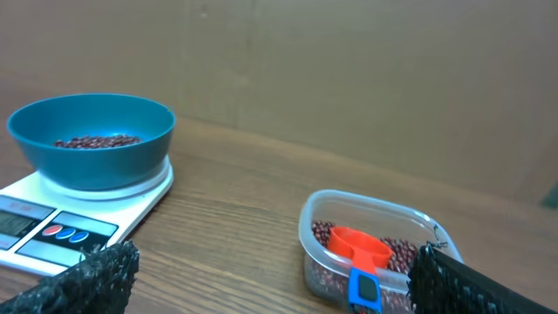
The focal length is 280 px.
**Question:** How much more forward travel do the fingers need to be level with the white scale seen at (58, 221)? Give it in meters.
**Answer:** 0.163 m.

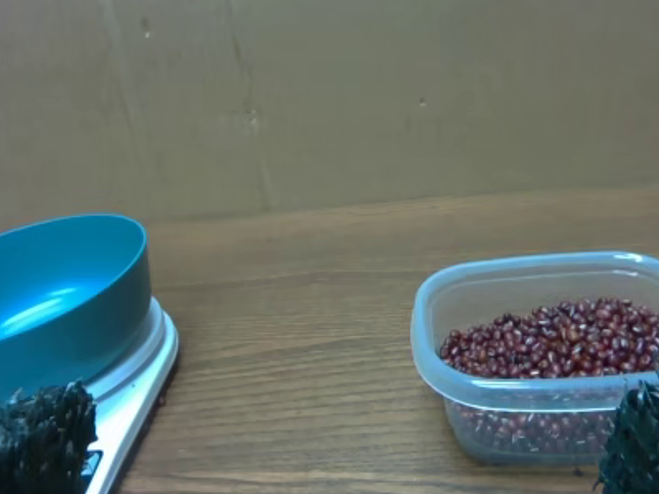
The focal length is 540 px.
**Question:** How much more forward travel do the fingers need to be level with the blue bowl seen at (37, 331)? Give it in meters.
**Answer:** 0.166 m.

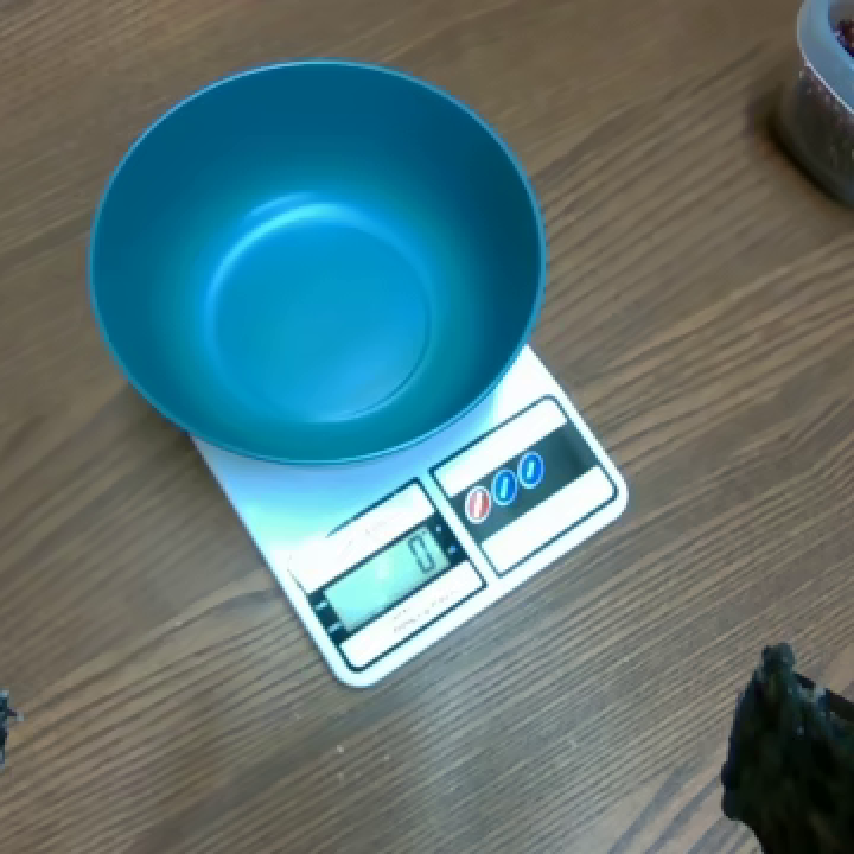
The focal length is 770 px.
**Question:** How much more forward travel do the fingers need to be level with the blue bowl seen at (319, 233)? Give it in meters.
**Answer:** 0.286 m.

